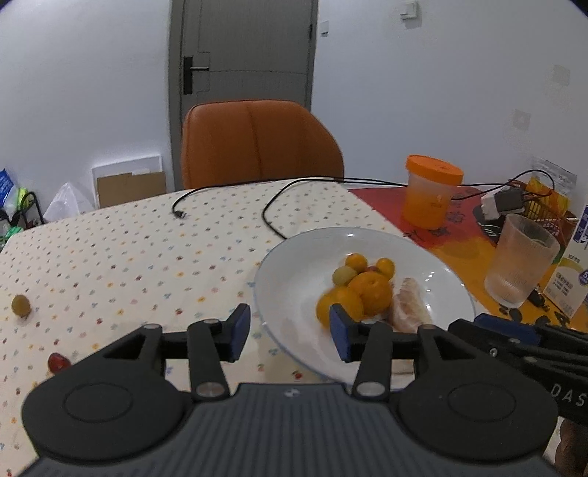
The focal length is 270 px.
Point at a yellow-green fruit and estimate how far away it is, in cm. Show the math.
Pixel: (344, 274)
Endpoints: (334, 283), (351, 267)
Apparent size = sqrt((351 - 334)^2 + (283 - 267)^2) = 23 px
Physical size ≈ 2.3 cm
Depth = focal length * physical size / apparent size = 270 * 2.3 / 23 = 27.0 cm
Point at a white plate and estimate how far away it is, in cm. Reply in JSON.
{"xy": [293, 277], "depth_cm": 27.1}
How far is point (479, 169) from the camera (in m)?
0.694
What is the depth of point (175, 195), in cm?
46.3
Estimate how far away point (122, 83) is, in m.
1.127
